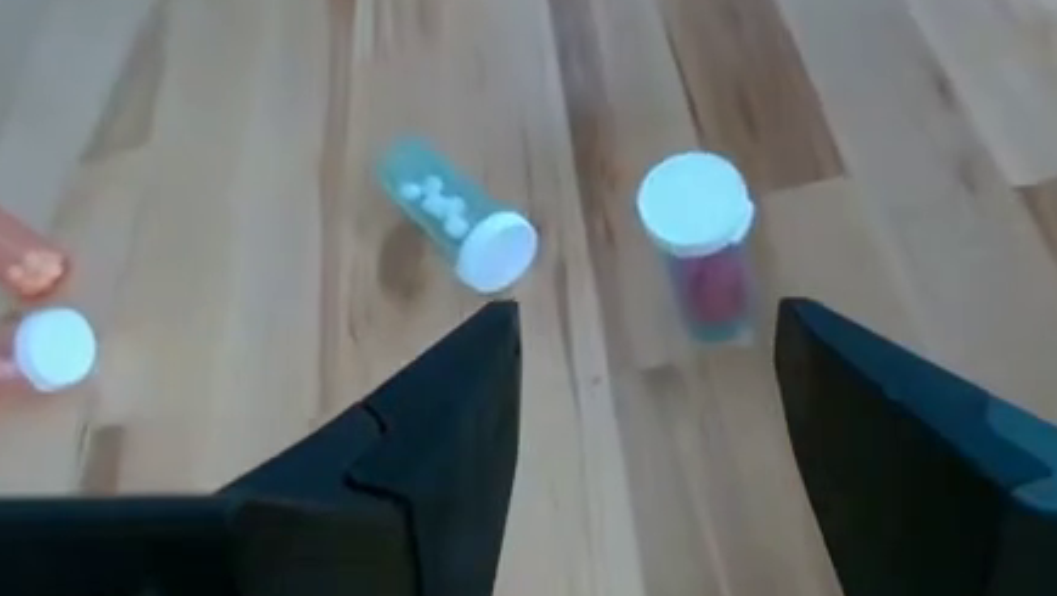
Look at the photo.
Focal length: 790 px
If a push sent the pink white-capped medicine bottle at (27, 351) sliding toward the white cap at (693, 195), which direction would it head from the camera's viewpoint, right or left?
Right

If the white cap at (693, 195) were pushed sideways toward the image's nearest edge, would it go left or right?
Right

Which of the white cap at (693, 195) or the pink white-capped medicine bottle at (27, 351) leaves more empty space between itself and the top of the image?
The pink white-capped medicine bottle

